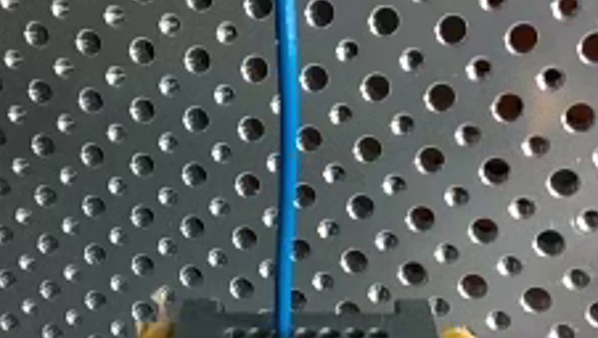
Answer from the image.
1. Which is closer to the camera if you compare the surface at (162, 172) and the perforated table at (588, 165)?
The perforated table at (588, 165), it seems.
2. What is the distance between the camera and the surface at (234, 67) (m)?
It's roughly 0.264 metres from the lens.
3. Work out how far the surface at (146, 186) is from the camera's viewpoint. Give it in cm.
Its depth is about 28.7 centimetres.
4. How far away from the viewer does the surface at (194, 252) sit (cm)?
I'd say 28.9 centimetres.
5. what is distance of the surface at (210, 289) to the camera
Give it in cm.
It's 29.2 centimetres away.
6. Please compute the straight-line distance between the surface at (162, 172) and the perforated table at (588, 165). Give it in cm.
~14.2 centimetres
